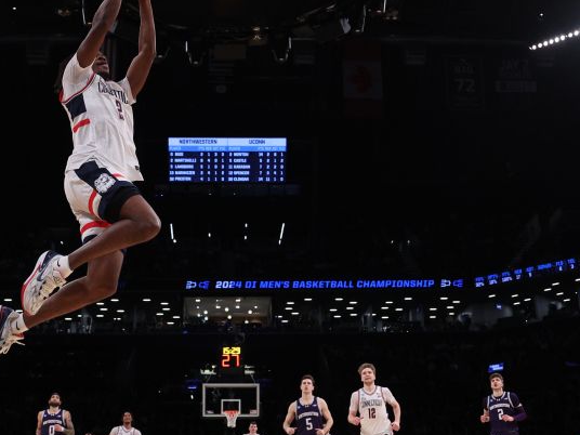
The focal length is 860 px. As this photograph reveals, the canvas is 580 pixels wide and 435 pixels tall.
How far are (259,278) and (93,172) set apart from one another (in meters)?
28.0

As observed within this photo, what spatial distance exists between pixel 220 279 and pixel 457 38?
17.4 metres

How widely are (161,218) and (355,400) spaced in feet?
71.9

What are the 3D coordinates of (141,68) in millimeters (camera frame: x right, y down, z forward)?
(-1019, -1017, 5760)

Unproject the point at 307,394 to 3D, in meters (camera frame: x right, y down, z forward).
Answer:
(0.23, 2.44, 12.15)

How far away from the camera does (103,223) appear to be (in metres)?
5.20

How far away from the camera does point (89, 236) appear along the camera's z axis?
5250mm

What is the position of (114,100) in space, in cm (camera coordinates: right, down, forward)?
(-117, -78, 558)

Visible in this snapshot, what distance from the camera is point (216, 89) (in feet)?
80.1

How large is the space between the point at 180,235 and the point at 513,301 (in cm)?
1343

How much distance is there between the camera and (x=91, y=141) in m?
5.37

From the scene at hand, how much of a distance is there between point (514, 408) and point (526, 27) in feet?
28.6

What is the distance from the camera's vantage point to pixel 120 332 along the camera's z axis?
105 ft

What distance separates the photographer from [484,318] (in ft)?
117

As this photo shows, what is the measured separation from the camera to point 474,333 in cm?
3329

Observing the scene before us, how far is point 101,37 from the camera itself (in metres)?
5.28

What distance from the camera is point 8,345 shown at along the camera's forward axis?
5566mm
